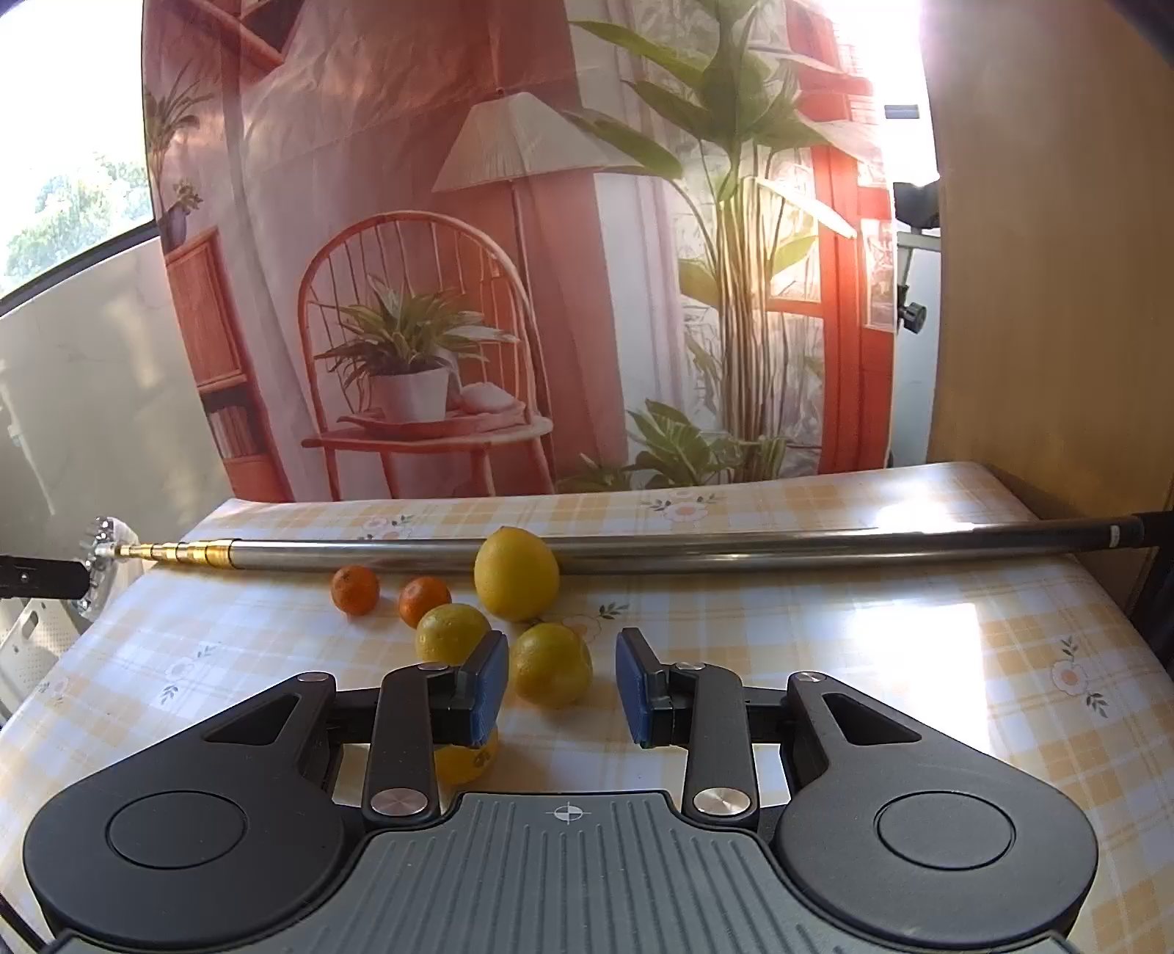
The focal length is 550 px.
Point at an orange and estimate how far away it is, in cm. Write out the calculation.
Location: (413, 597)
Opposite edges: (398, 614), (443, 582)
Apparent size = √((443 − 398)² + (614 − 582)²) = 55 px
True size ≈ 3.8 cm
Depth = focal length × true size / apparent size = 550 × 3.8 / 55 = 38.0 cm
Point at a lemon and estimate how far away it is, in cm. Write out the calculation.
Location: (552, 674)
Opposite edges: (551, 623), (551, 708)
Apparent size = 708 − 623 = 85 px
True size ≈ 4.6 cm
Depth = focal length × true size / apparent size = 550 × 4.6 / 85 = 29.8 cm
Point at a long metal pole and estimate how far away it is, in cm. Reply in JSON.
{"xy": [988, 541], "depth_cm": 31.3}
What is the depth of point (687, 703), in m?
0.094
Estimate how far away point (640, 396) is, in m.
0.748
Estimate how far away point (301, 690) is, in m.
0.083
